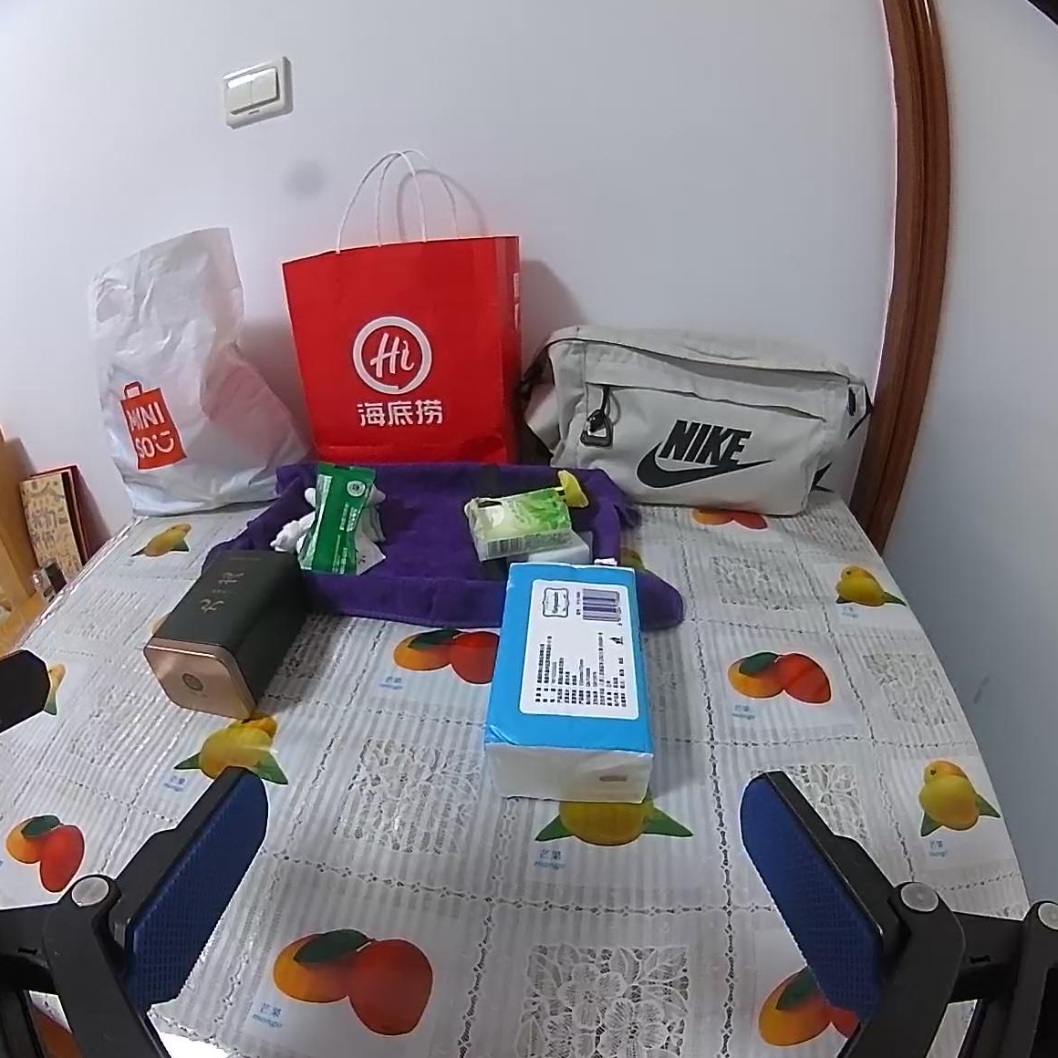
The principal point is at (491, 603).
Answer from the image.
Question: Provide the 3D position vector of the blue tissue pack in the camera's frame, axes x forward, y right, z down, in mm.
Answer: (285, 32, 62)

